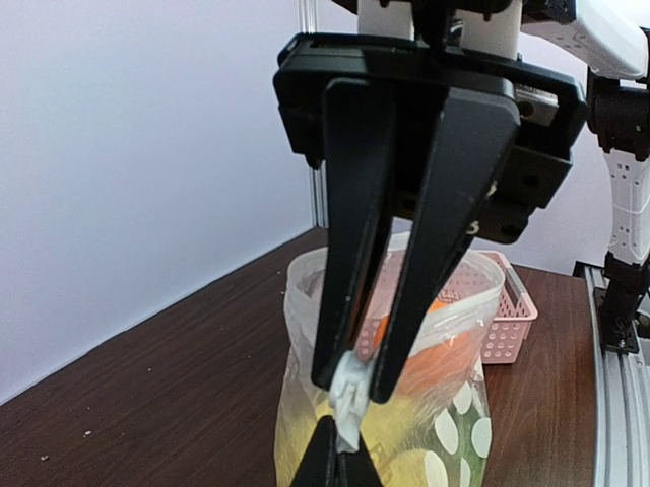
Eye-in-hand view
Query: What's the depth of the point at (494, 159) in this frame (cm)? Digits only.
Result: 7.3
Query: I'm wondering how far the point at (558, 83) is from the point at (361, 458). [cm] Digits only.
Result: 11.5
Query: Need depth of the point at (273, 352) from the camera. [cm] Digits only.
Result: 47.4
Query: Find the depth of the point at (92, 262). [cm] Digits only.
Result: 47.9
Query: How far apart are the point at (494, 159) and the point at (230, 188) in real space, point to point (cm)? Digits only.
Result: 70.0
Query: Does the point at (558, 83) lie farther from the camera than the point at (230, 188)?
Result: no
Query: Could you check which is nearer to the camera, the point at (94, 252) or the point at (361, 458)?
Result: point at (361, 458)
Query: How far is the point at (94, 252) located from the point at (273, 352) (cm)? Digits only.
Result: 34.9
